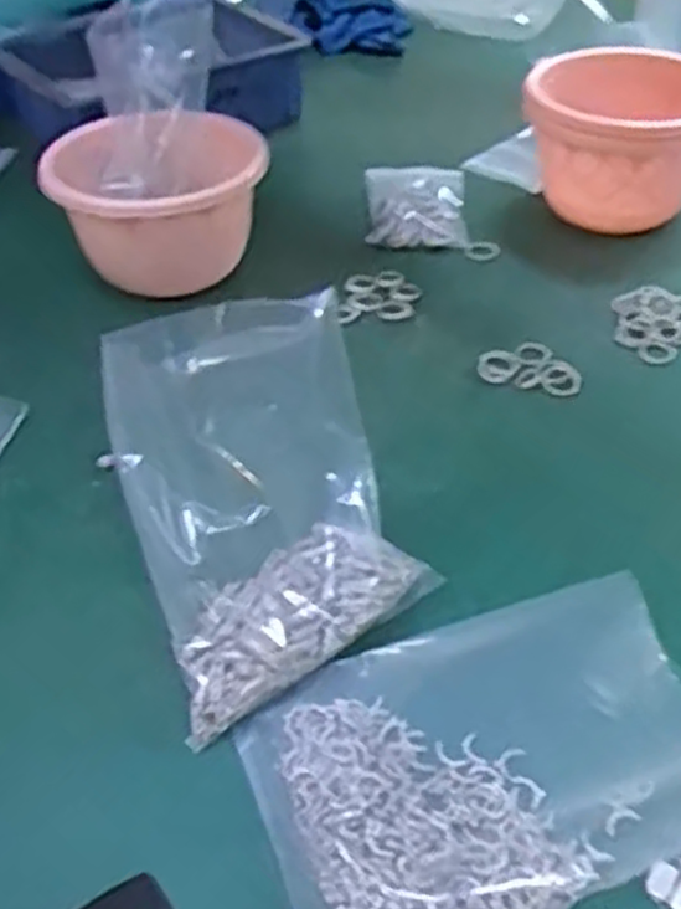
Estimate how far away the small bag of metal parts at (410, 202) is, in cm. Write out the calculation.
Opposite edges: (367, 207), (463, 207)
Real span ≈ 7.5 cm
Span in the image = 463 - 367 = 96 px
Focal length ≈ 970 px
Depth = focal length · real span / span in the image = 970 · 7.5 / 96 = 75.8 cm
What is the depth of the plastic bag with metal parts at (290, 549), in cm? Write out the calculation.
Opposite edges: (197, 306), (297, 682)
Real span ≈ 17.5 cm
Span in the image = √((297 - 197)² + (682 - 306)²) = 389 px
Depth = focal length · real span / span in the image = 970 · 17.5 / 389 = 43.6 cm
